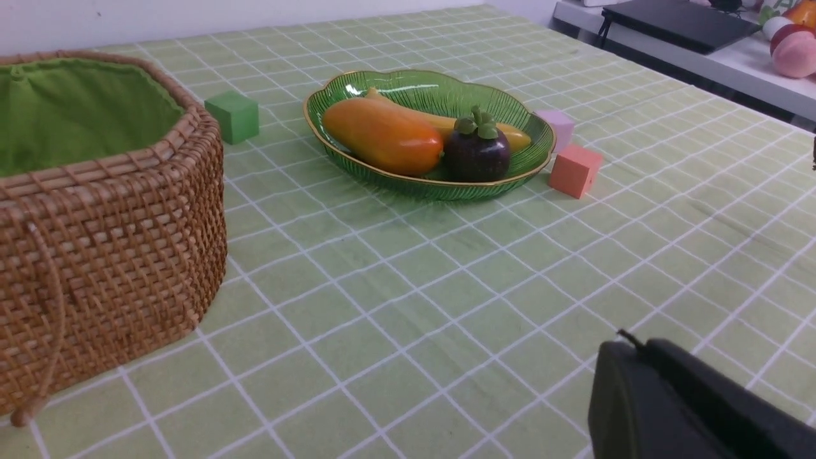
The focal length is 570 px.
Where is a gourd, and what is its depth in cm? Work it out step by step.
Location: (386, 134)
Endpoints: (323, 118), (441, 154)
Span in the image = √((441 - 323)² + (154 - 118)²) = 123 px
Physical span ≈ 12.6 cm
Depth = focal length · physical span / span in the image = 570 · 12.6 / 123 = 58.4 cm
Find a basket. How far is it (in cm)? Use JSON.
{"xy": [115, 225], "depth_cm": 29.0}
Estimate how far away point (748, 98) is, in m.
1.165
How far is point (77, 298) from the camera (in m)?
0.297
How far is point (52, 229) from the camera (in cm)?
27.1
